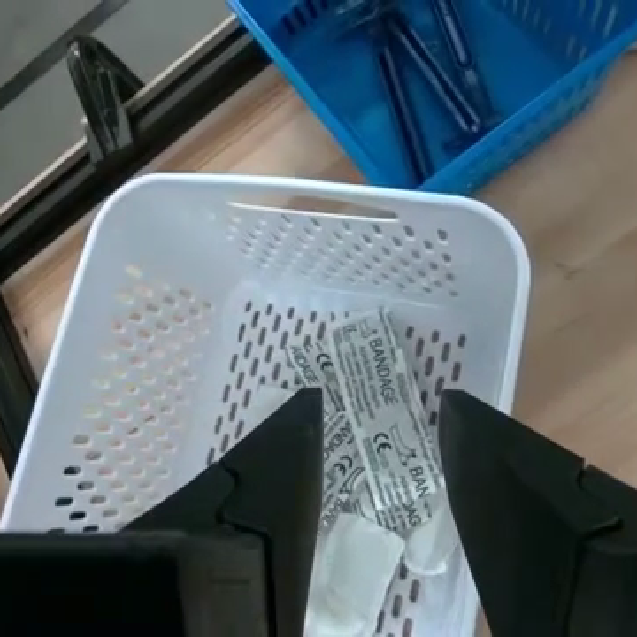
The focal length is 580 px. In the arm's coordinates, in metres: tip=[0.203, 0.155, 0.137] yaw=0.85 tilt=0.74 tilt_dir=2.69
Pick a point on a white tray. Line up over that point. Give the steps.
White tray: at (94, 337)
Going straight down, the gripper lands at: (430, 479)
Offset right in the picture ≈ -0.111 m
Offset up in the picture ≈ 0.048 m
Picture right, in the arm's axes = (cos(yaw), sin(yaw)) = (cos(0.85), sin(0.85)) = (0.660, 0.751)
Picture up, in the arm's axes = (-sin(yaw), cos(yaw)) = (-0.751, 0.660)
Move = offset right · picture right + offset up · picture up = -0.111 · (0.660, 0.751) + 0.048 · (-0.751, 0.660) = (-0.109, -0.052) m
Goal = tip + move = (0.203, 0.155) + (-0.109, -0.052) = (0.094, 0.103) m
Length of the move = √((-0.109)² + (-0.052)²) = 0.121 m
Already lined up (within 0.02 m)? 0.121 ≥ 0.02, so no
